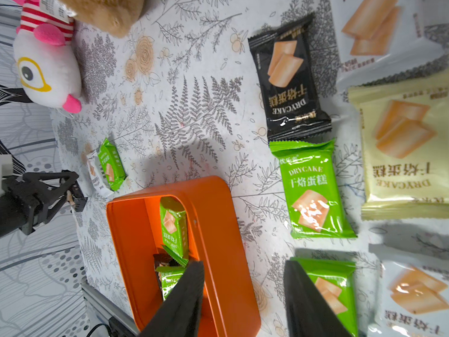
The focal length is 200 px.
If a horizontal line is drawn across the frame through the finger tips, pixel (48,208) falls above it.
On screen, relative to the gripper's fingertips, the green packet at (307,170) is higher.
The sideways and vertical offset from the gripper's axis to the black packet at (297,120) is 4.0 cm to the right and 4.3 cm up.
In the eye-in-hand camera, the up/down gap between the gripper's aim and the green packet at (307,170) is 0.9 cm up.
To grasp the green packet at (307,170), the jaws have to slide right.
